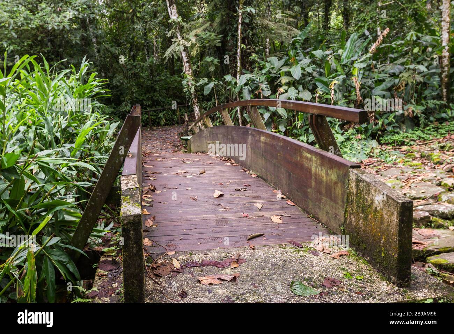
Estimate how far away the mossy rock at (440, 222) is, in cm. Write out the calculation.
Edge pixels: (430, 220), (453, 226)
True span ≈ 25.9 cm
Span in the image = √((453 - 430)² + (226 - 220)²) = 24 px
Focal length ≈ 350 px
Distance = focal length × true span / span in the image = 350 × 25.9 / 24 = 377.7 cm
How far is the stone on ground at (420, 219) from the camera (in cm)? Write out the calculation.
Edge pixels: (413, 218), (430, 218)
True span ≈ 19.7 cm
Span in the image = 430 - 413 = 17 px
Distance = focal length × true span / span in the image = 350 × 19.7 / 17 = 405.6 cm
